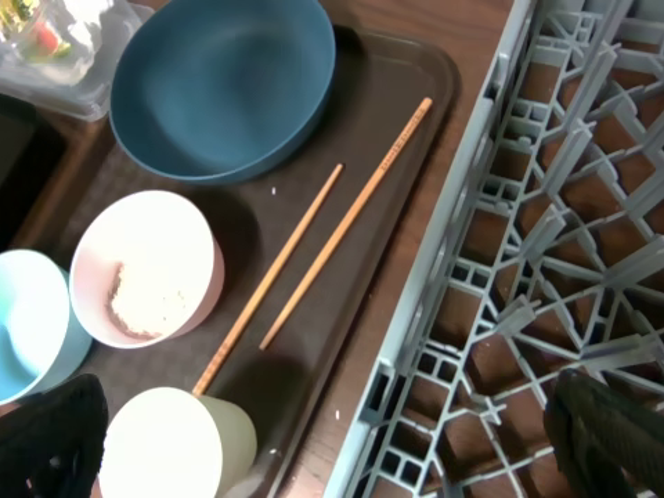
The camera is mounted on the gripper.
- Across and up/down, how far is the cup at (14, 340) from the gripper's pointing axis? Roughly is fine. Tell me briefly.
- You'd move 26 cm left and 16 cm down.
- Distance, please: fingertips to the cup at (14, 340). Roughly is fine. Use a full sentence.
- The distance from the fingertips to the cup at (14, 340) is 39 cm.
